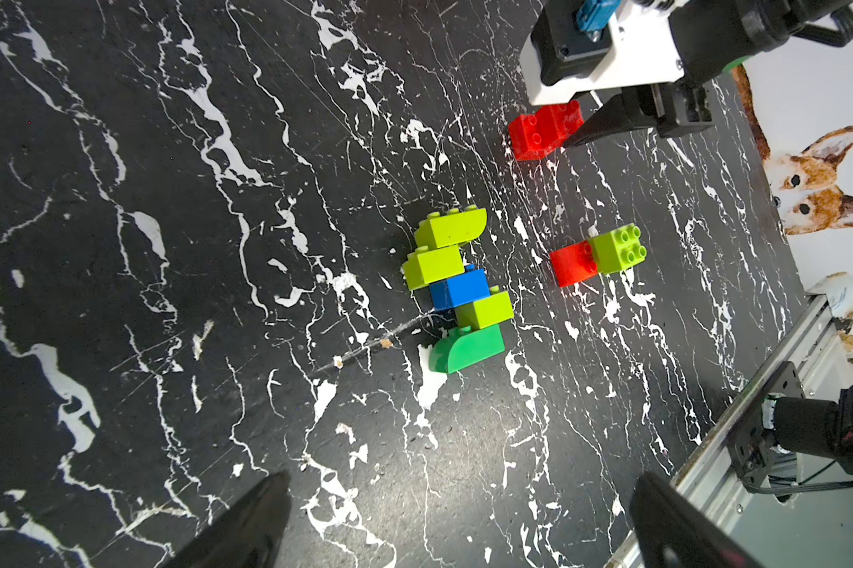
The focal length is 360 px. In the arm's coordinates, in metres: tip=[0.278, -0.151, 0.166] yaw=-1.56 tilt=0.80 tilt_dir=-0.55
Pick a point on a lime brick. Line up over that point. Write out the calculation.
Lime brick: pixel (487, 311)
Going straight down, the gripper lands at: (349, 419)
Error right in the picture: about 0.083 m
Error up in the picture: about 0.066 m
Picture right, in the arm's axes = (cos(yaw), sin(yaw)) = (cos(-1.56), sin(-1.56)) = (0.011, -1.000)
Picture up, in the arm's axes = (-sin(yaw), cos(yaw)) = (1.000, 0.011)
Move = error right * picture right + error up * picture up = 0.083 * (0.011, -1.000) + 0.066 * (1.000, 0.011) = (0.067, -0.082) m
Goal = tip + move = (0.278, -0.151) + (0.067, -0.082) = (0.345, -0.233) m
Length of the move = sqrt(0.067^2 + (-0.082)^2) = 0.106 m
Lined up to begin with (within 0.02 m)? 0.106 >= 0.02, so no
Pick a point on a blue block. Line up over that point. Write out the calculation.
Blue block: pixel (466, 287)
Going straight down, the gripper lands at: (349, 419)
Error right in the picture: about 0.065 m
Error up in the picture: about 0.080 m
Picture right, in the arm's axes = (cos(yaw), sin(yaw)) = (cos(-1.56), sin(-1.56)) = (0.011, -1.000)
Picture up, in the arm's axes = (-sin(yaw), cos(yaw)) = (1.000, 0.011)
Move = error right * picture right + error up * picture up = 0.065 * (0.011, -1.000) + 0.080 * (1.000, 0.011) = (0.081, -0.064) m
Goal = tip + move = (0.278, -0.151) + (0.081, -0.064) = (0.359, -0.215) m
Length of the move = sqrt(0.081^2 + (-0.064)^2) = 0.103 m
Lined up to begin with (within 0.02 m)? 0.103 >= 0.02, so no
